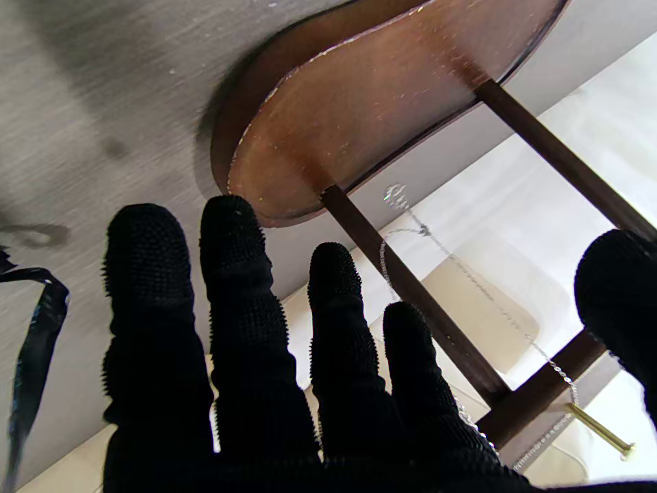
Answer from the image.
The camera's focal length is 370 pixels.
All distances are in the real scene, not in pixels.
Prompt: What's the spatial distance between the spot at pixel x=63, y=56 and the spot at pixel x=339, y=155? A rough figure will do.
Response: 124 millimetres

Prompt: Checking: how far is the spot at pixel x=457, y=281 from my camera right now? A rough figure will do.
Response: 394 millimetres

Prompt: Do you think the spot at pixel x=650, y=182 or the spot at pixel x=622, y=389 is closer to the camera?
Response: the spot at pixel x=622, y=389

